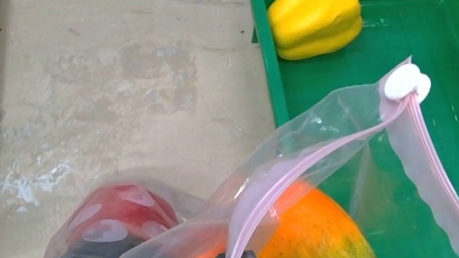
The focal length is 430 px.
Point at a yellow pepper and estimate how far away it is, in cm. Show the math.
Position in the image: (313, 14)
Edge pixels: (270, 23), (358, 1)
Size in the image = sqrt((358 - 270)^2 + (23 - 1)^2) = 91 px
Physical size ≈ 8.2 cm
Depth = focal length * physical size / size in the image = 430 * 8.2 / 91 = 38.7 cm
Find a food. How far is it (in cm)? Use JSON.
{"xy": [316, 255], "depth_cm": 18.9}
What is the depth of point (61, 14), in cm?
43.4
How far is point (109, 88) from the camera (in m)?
0.415
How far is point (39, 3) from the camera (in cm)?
43.5
